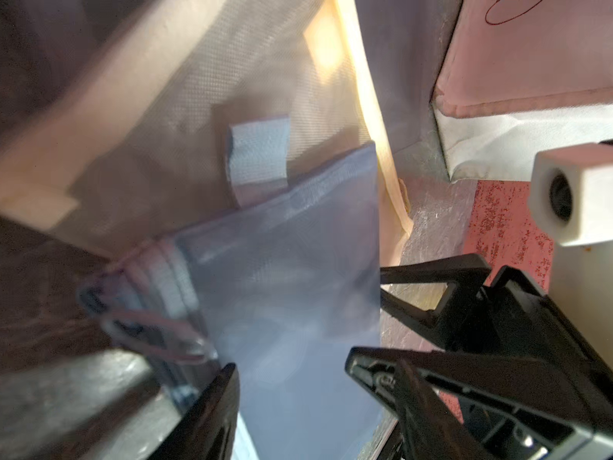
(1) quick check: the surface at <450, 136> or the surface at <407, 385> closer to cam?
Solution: the surface at <407, 385>
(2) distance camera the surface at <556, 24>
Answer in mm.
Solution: about 194 mm
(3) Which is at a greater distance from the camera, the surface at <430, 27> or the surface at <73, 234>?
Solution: the surface at <430, 27>
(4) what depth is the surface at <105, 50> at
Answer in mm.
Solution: about 62 mm
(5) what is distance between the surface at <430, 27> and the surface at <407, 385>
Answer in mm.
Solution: about 243 mm
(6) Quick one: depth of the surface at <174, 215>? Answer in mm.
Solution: about 83 mm
